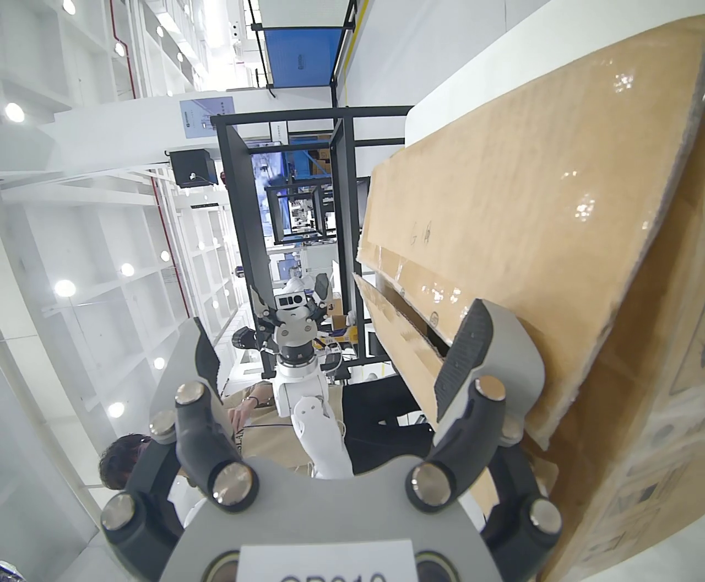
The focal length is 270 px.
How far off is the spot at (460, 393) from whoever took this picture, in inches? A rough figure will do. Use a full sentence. The estimated depth of the spot at (460, 393) from the camera is 3 in.
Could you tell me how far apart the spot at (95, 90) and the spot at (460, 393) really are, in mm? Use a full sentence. Measured in 3D, the distance from the spot at (95, 90) to the spot at (460, 393) is 5530 mm.
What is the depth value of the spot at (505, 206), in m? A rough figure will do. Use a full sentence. The camera is separated from the spot at (505, 206) by 0.09 m.
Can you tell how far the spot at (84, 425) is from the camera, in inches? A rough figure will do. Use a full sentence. Looking through the camera, the spot at (84, 425) is about 125 in away.
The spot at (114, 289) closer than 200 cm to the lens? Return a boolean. false
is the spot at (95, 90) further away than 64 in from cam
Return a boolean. true
